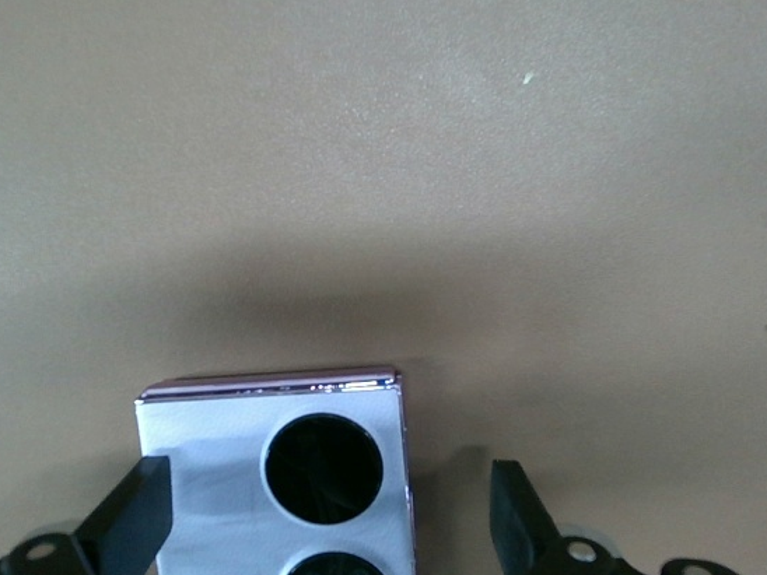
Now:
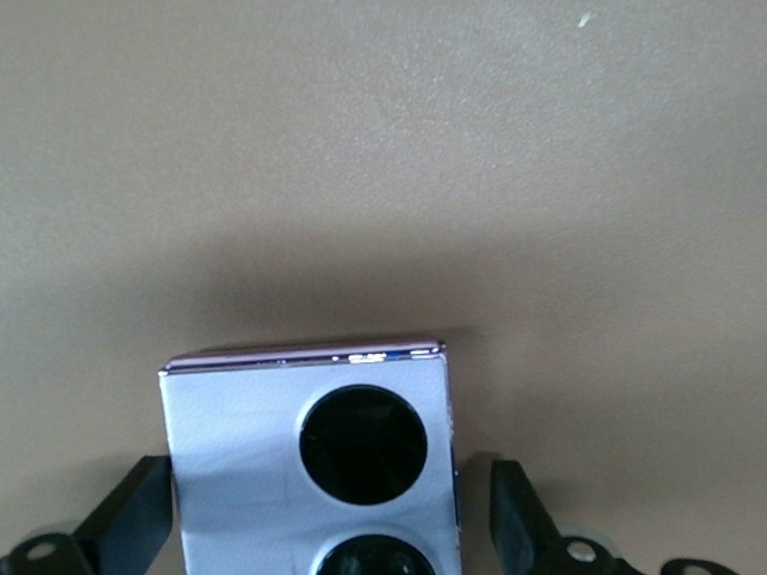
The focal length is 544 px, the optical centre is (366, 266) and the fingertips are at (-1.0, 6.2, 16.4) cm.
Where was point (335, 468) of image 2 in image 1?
[298, 490]
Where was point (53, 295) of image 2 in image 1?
[52, 302]
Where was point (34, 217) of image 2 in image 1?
[32, 224]
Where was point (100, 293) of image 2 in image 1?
[97, 300]
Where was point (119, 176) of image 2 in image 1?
[113, 186]
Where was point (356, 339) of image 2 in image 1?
[319, 369]
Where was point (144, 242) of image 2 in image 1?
[136, 253]
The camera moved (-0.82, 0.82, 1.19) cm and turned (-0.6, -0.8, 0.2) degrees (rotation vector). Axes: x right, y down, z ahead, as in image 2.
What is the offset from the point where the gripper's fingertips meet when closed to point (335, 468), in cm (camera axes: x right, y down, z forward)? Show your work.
In image 1: (298, 490)
Lens distortion: small
Corrected for the turn = (298, 490) rotated by (0.6, 0.8, -0.2) degrees = (307, 483)
Parallax in x = 307 - 335 = -28 px
Pixels from centre = 307 - 366 = -59 px
Depth = (focal length * move right - pixels from centre * move ahead) / parallax = (544 * (-0.82) - (-59) * 1.19) / (-28) = (-446.08 - (-70.21)) / (-28) = -375.87 / (-28) = 13.4 cm
Right of the camera = (x - centre x) * depth / focal length = (335 - 366) * 13.4 / 544 = -0.8 cm
Down from the camera = (y - centre y) * depth / focal length = (468 - 266) * 13.4 / 544 = 5.0 cm
From the fingertips = (right, down, depth) - fingertips = (-0.8, 5.0, 13.4) - (-1.0, 6.2, 16.4) = (0.2, -1.2, -3.0) cm
Would the fingertips close on that exact spot? maybe
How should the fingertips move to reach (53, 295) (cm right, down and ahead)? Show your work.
In image 1: (52, 302)
Lens distortion: small
Corrected for the turn = (52, 302) rotated by (0.6, 0.8, -0.2) degrees = (62, 297)
Parallax in x = 62 - 53 = 9 px, too small to triangulate
Estimated depth ≈ 15.4 cm
Right of the camera = (x - centre x) * depth / focal length = (53 - 366) * 15.4 / 544 = -8.9 cm
Down from the camera = (y - centre y) * depth / focal length = (295 - 266) * 15.4 / 544 = 0.8 cm
From the fingertips = (right, down, depth) - fingertips = (-8.9, 0.8, 15.4) - (-1.0, 6.2, 16.4) = (-7.9, -5.4, -1.0) cm
Would the fingertips close on that exact spot? no
